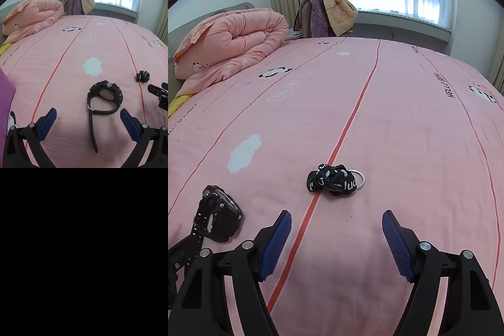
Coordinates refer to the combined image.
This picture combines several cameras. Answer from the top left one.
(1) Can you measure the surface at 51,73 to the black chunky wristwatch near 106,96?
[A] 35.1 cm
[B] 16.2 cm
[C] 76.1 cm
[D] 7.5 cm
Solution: B
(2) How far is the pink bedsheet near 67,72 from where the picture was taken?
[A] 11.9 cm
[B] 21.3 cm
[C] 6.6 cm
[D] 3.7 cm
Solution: B
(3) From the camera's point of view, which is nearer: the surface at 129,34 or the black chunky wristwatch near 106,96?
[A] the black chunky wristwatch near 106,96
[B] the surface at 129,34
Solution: A
